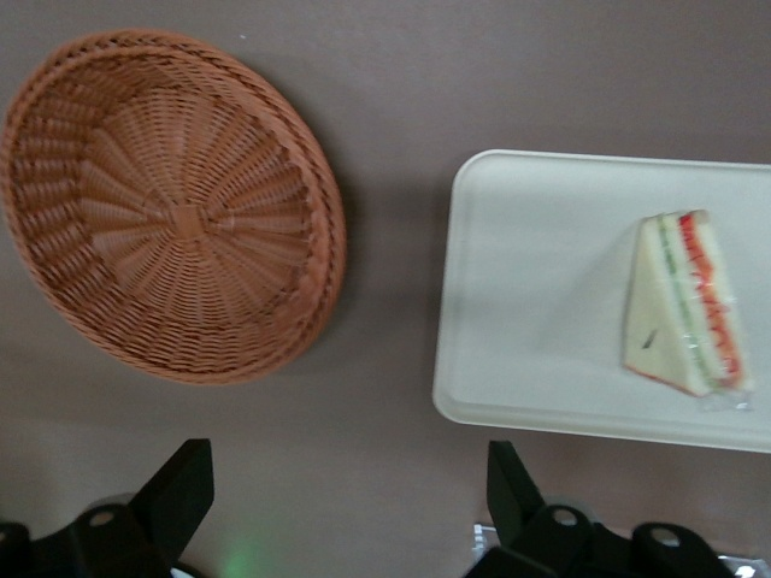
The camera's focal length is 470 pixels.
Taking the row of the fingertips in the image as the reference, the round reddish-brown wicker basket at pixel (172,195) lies above it.
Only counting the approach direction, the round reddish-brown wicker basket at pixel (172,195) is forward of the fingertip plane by 270 millimeters.
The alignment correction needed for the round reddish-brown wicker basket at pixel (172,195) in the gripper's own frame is 178 millimeters to the left and 98 millimeters up.
